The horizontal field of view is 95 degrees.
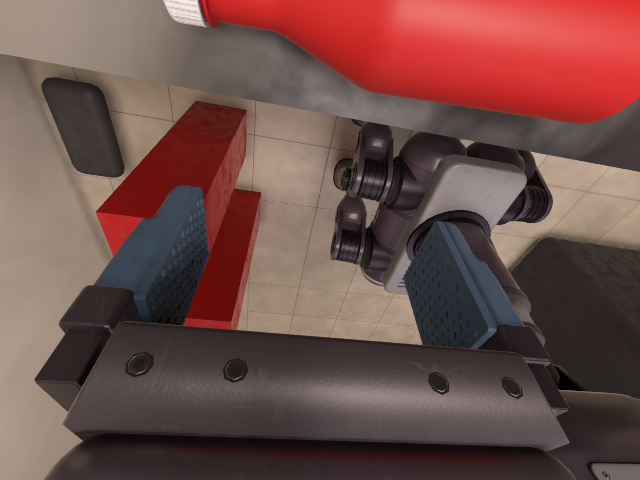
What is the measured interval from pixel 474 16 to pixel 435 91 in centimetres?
3.4

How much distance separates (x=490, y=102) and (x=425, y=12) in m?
0.063

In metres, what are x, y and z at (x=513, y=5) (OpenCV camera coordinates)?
(0.082, -0.099, 0.124)

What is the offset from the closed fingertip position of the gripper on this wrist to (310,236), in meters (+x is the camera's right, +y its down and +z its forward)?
(-0.047, -0.017, 1.374)

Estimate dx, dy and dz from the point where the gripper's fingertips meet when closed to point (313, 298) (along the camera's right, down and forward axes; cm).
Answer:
(-4.0, 36.9, 172.7)

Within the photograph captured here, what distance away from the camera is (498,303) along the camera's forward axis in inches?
3.70

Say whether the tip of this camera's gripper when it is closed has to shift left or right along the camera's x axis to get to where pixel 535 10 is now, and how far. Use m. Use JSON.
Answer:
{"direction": "right", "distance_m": 0.093}

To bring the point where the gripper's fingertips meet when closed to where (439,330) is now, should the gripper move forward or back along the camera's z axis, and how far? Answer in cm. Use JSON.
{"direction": "back", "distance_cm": 1.9}

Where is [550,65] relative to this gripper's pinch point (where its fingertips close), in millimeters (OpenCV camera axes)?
(109, -81, 6)

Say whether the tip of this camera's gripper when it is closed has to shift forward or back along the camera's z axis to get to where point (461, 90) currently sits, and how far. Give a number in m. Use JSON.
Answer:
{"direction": "forward", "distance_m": 0.020}

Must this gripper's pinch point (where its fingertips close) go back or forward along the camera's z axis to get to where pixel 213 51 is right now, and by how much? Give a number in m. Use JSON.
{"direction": "forward", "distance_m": 0.059}

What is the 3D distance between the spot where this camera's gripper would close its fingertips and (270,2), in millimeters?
112

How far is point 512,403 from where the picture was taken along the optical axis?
6.4cm

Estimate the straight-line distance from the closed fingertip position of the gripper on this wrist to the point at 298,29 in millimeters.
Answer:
102

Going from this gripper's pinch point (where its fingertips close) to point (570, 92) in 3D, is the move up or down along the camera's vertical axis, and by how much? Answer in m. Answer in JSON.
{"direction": "up", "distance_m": 0.073}

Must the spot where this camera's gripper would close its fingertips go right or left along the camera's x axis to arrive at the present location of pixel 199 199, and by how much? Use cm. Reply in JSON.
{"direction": "left", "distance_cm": 4.4}

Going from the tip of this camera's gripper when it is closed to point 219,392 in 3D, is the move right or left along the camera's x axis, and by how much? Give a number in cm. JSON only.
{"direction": "left", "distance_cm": 1.7}

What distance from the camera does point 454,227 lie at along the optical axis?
122mm

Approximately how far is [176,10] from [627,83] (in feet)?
0.721

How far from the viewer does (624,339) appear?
110.1 centimetres
